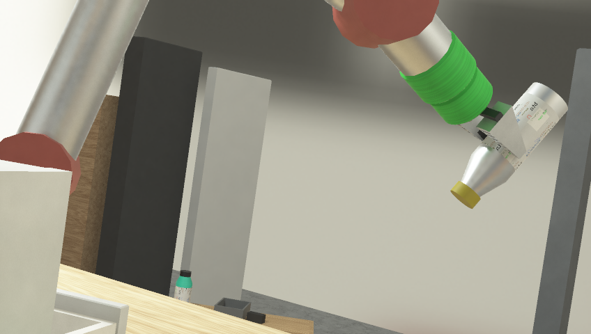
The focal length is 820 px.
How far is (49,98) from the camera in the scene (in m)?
0.759

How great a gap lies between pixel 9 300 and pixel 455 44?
0.486 meters

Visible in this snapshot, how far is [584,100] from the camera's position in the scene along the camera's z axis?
60.88 inches

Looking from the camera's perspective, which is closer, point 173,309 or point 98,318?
point 98,318

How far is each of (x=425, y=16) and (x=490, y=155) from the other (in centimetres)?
19.3

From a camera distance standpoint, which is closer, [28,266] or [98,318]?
[28,266]

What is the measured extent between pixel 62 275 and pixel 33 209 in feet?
2.219

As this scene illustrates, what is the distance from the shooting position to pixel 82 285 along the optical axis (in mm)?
1054

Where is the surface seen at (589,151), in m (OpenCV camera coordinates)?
(0.557, -0.030, 1.548)

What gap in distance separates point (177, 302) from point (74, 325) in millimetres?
424

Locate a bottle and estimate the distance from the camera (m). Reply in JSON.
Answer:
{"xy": [500, 161], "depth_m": 0.842}

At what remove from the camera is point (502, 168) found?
0.843m

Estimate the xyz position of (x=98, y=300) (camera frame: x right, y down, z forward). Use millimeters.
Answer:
(-150, 102, 624)

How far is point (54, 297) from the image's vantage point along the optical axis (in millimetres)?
487

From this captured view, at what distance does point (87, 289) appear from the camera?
103.4cm

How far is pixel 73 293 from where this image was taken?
632mm

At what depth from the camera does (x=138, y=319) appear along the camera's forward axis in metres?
0.921

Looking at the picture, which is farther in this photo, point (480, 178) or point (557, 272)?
point (557, 272)
